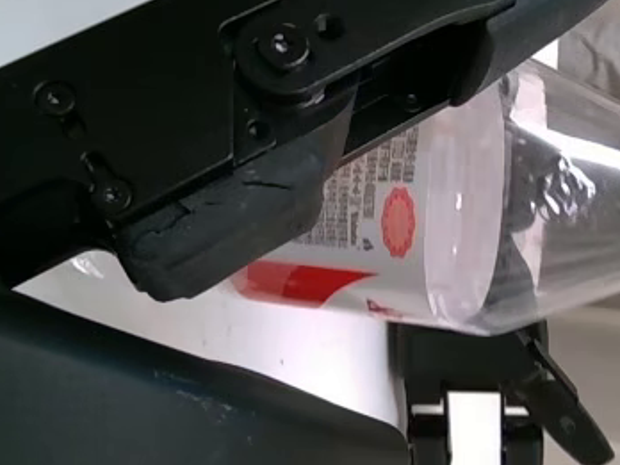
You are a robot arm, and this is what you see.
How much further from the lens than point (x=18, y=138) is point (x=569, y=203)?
4.1 cm

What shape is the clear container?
It is roughly cylindrical.

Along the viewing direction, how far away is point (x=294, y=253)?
13.1 cm

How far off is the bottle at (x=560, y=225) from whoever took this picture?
11.4 cm

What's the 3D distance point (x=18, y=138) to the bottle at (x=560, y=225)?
8.2 cm

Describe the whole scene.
Black gripper parts with screws fill the left and top of the view, next to a transparent container lying at an angle with a white label that has red markings and small print. Behind it is a pale, shiny surface, and another black device with a white part is at the bottom right.

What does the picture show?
A close-up of black gripper parts in front of a clear plastic container with a red and white label.

